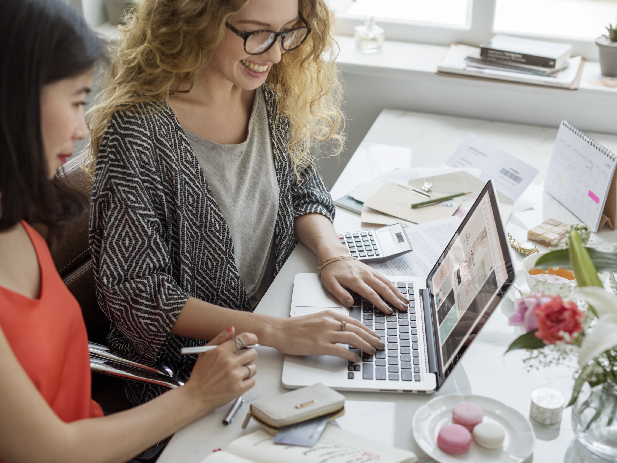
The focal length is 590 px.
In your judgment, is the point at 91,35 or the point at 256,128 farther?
the point at 256,128

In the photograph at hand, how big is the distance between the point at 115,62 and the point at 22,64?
0.56m

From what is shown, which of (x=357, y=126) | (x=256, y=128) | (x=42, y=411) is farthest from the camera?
(x=357, y=126)

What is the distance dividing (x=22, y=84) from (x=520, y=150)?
1.45 metres

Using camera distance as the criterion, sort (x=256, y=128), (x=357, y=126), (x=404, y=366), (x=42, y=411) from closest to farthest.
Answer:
1. (x=42, y=411)
2. (x=404, y=366)
3. (x=256, y=128)
4. (x=357, y=126)

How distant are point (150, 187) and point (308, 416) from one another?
0.53 m

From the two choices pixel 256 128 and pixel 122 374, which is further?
pixel 256 128

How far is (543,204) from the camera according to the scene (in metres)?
1.51

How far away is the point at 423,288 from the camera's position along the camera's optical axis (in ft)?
3.84

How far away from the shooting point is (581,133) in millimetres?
1410

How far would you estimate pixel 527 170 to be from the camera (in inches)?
58.7

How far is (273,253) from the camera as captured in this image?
143 centimetres

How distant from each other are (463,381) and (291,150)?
704 millimetres

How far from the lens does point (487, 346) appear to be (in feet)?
3.39

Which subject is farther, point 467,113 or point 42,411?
point 467,113

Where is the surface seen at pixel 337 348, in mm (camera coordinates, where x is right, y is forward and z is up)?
(47, 967, -191)

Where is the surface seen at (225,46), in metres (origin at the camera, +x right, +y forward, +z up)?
(-0.16, 1.16, 0.36)

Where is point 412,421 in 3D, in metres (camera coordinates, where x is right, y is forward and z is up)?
(0.15, 0.85, -0.27)

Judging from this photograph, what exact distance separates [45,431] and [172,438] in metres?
0.17

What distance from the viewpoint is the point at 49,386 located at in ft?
2.80

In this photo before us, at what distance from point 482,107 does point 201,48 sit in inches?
45.8

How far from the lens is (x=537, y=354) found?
93 centimetres

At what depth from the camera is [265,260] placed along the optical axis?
1402 mm
